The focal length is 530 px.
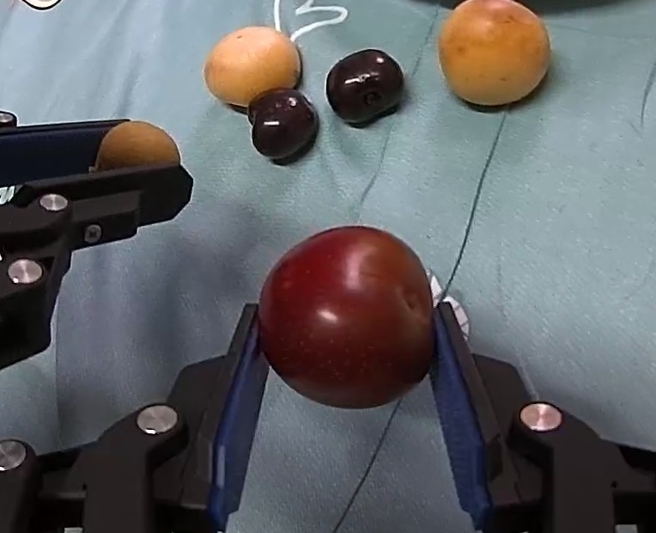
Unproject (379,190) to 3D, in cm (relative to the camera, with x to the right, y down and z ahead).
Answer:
(2.0, -3.0, 20.4)

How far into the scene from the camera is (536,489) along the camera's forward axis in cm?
6.8

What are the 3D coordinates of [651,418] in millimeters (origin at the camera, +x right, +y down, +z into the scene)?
(102, 53, 143)

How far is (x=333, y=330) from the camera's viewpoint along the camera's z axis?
10.0 centimetres

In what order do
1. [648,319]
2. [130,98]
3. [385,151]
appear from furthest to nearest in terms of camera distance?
[130,98], [385,151], [648,319]

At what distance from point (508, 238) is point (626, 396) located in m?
0.070

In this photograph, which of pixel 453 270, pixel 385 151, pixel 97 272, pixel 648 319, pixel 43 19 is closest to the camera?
pixel 648 319

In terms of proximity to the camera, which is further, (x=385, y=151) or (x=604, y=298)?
(x=385, y=151)

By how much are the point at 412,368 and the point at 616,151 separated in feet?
0.438

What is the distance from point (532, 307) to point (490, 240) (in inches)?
1.16

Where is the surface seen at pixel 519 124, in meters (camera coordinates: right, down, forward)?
(0.076, -0.055, 0.194)

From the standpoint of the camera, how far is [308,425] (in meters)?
0.178

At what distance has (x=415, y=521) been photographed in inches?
6.11

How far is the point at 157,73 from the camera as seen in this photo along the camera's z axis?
27.6 cm

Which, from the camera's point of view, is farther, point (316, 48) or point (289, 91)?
point (316, 48)

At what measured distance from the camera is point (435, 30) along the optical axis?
22.3cm

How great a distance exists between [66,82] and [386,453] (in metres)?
0.297

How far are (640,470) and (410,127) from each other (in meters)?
0.168

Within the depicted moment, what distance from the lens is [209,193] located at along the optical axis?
0.231m

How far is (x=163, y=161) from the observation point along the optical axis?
0.149 meters

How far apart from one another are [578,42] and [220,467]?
21.7cm

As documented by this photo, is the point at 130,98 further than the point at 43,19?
No

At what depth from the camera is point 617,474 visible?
6.8 cm
